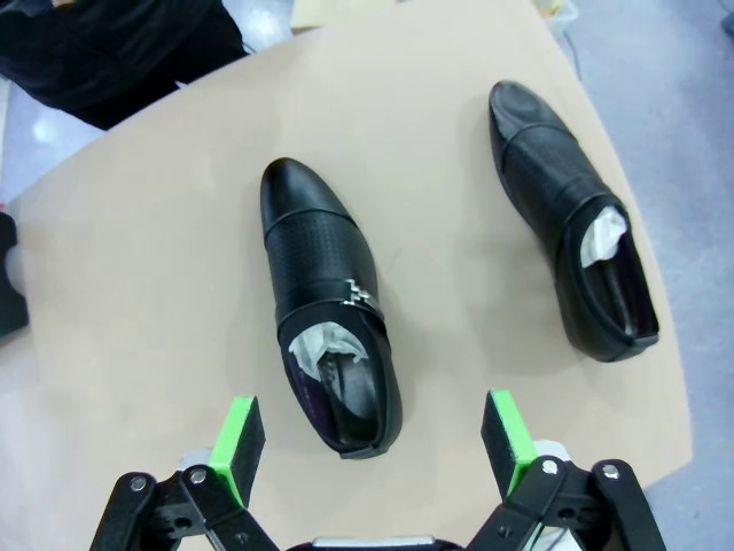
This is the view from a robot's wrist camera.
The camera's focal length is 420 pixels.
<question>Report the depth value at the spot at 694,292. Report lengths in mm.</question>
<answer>1169</answer>
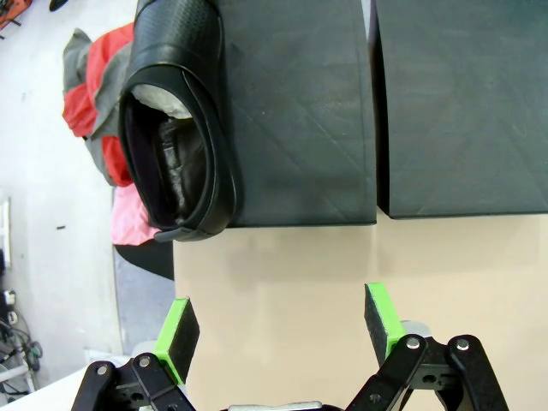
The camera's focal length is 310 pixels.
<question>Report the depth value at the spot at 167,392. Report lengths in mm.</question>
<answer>75</answer>
